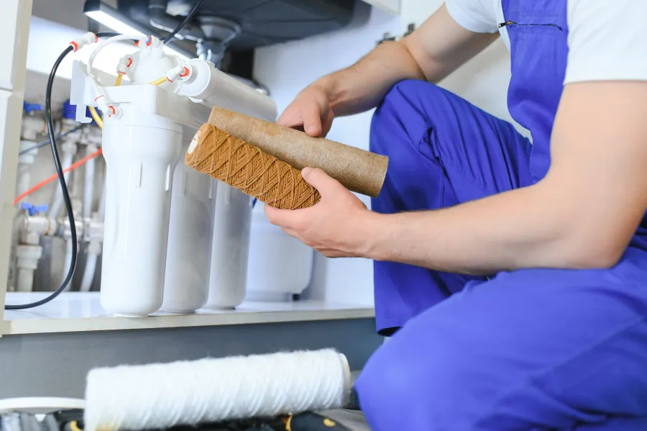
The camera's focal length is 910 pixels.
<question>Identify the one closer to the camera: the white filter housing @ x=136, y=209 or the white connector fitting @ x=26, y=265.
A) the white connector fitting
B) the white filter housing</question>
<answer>B) the white filter housing</answer>
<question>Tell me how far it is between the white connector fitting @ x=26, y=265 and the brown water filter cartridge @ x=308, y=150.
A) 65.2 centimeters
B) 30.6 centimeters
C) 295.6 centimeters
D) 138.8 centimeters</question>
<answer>A) 65.2 centimeters</answer>
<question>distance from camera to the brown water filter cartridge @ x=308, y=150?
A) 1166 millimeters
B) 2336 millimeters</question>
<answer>A) 1166 millimeters</answer>
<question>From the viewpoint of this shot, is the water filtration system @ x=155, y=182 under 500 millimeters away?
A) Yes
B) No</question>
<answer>B) No</answer>
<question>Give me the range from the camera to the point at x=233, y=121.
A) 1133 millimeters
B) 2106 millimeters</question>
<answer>A) 1133 millimeters</answer>
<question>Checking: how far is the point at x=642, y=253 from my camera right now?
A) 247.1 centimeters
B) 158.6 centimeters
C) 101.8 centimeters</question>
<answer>C) 101.8 centimeters</answer>
